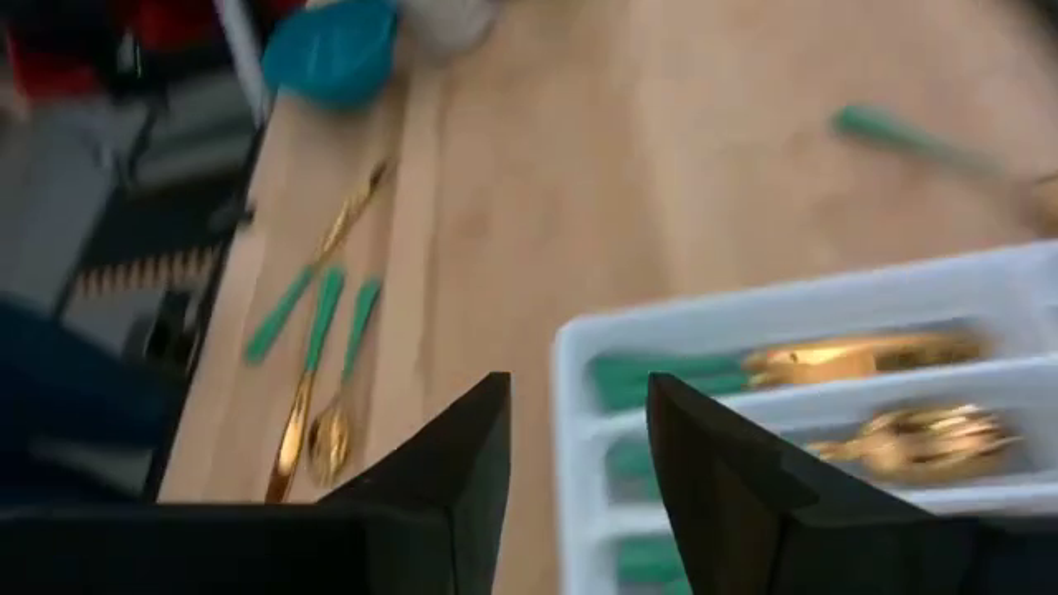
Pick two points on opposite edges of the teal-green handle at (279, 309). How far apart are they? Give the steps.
True size: about 10.0 cm
Endpoints: (248, 362), (306, 266)
Size in the image = sqrt((306 - 248)^2 + (362 - 266)^2) = 112 px
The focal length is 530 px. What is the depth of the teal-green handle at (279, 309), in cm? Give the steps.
Distance from the camera = focal length * true size / size in the image = 530 * 10.0 / 112 = 47.3 cm
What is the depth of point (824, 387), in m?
0.300
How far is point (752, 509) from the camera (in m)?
0.066
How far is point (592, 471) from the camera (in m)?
0.325
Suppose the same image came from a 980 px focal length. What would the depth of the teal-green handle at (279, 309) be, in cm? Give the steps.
Distance from the camera = focal length * true size / size in the image = 980 * 10.0 / 112 = 87.5 cm
